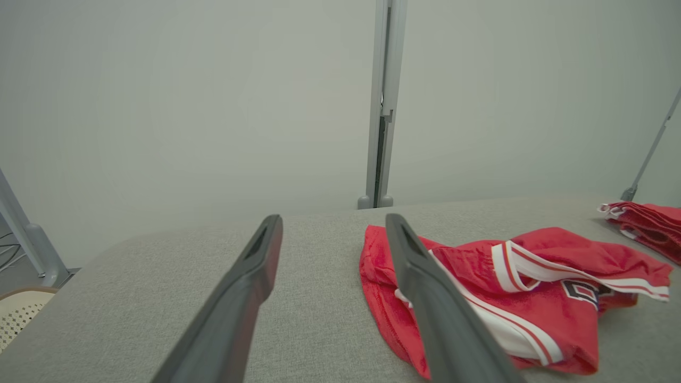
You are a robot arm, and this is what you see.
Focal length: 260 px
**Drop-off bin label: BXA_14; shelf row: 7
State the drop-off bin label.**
BXA_14

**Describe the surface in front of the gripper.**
It is a flat grey surface with a fine, fabric-like texture, in front of a pale wall or panel.

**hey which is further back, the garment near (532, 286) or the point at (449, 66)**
The point at (449, 66) is deeper.

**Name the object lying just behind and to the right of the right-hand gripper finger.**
It is a crumpled red piece of clothing with white striped trim.

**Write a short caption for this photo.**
Robot gripper facing crumpled red sportswear

